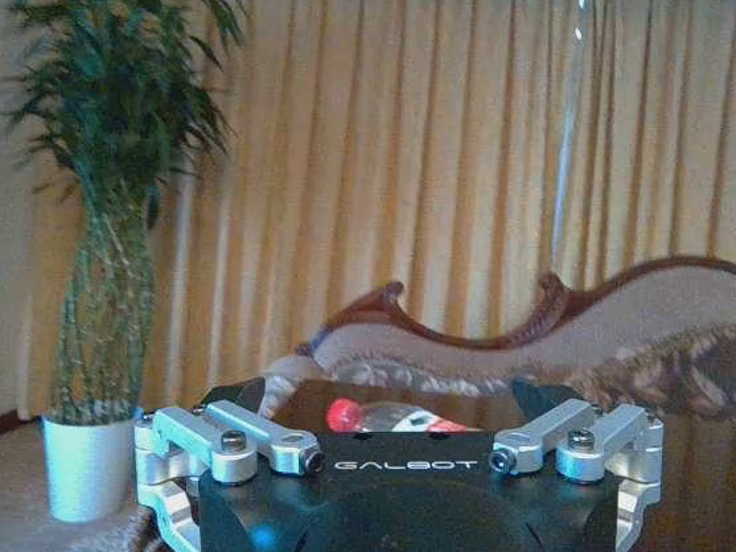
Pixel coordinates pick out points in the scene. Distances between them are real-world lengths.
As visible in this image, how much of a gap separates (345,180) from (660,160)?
1441 mm

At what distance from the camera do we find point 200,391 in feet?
8.027

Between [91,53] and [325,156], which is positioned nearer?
[91,53]

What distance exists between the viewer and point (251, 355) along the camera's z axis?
2.498 meters

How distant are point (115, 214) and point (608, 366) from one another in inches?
67.94

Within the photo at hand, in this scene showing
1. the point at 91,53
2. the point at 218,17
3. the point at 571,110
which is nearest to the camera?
the point at 91,53

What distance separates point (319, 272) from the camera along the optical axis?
2455mm

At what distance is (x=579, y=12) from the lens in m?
2.335

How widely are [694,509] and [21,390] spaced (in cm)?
288.0

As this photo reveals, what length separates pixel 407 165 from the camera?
2.403 m

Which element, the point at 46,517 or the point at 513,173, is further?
the point at 513,173

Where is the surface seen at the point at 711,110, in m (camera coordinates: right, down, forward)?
(1.558, -0.753, 2.339)

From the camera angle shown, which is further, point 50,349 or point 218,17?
point 50,349

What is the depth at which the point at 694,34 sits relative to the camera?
233.6 cm

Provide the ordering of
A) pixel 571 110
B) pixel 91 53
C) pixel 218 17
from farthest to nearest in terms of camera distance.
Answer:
pixel 571 110 → pixel 218 17 → pixel 91 53

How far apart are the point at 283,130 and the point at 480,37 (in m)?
1.004

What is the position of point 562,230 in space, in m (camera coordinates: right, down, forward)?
(0.880, -0.207, 2.355)

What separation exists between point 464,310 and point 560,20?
1397 mm

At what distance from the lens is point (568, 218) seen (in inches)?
92.54

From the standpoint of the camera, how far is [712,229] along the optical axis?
2.360 metres

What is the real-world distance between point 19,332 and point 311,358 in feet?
5.269

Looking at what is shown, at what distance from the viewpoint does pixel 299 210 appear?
96.37 inches

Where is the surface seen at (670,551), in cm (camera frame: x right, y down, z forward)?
(21.8, 19.9, 37.7)
